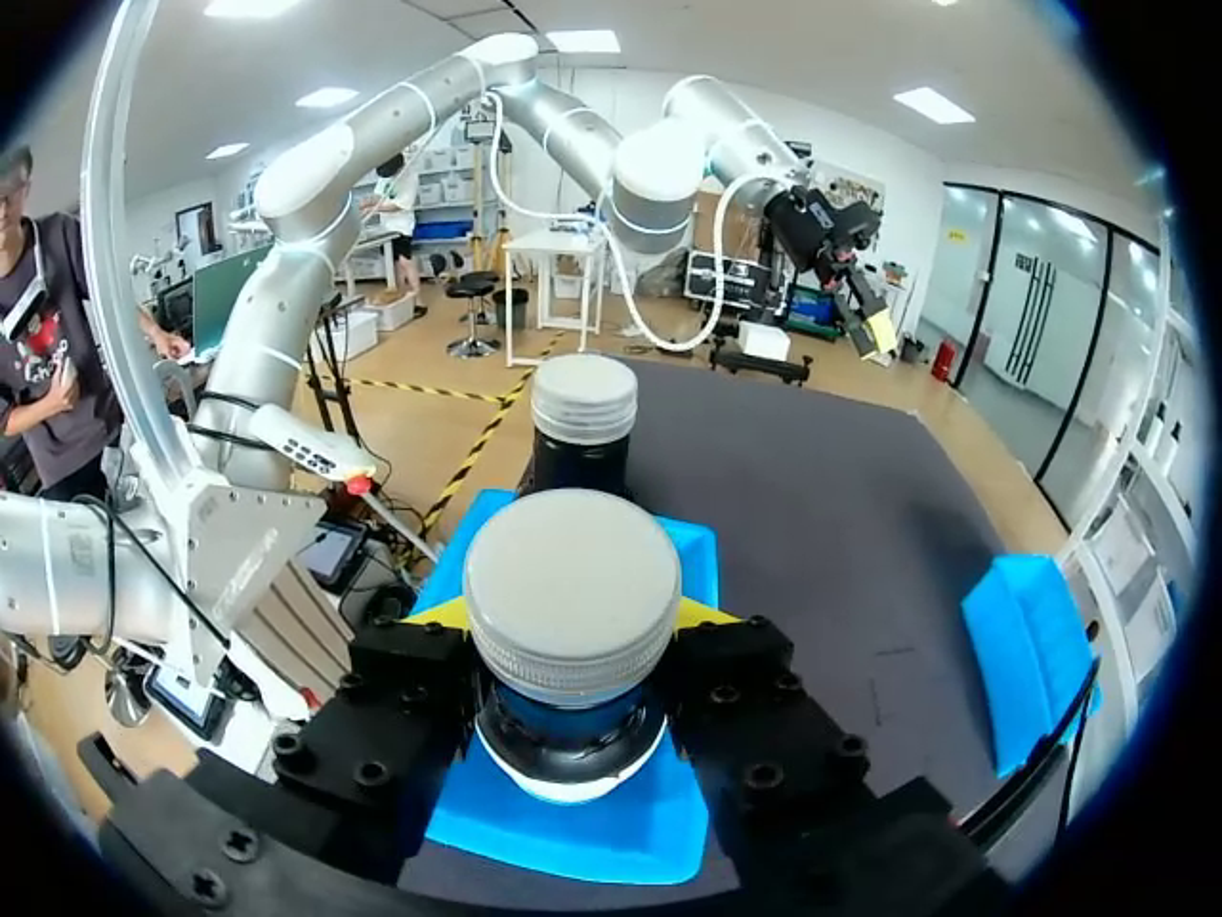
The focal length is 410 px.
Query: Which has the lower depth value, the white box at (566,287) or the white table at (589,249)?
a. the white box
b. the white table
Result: b.
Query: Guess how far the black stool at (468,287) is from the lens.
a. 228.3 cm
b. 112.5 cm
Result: a.
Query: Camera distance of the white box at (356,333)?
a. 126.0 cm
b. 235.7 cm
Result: b.
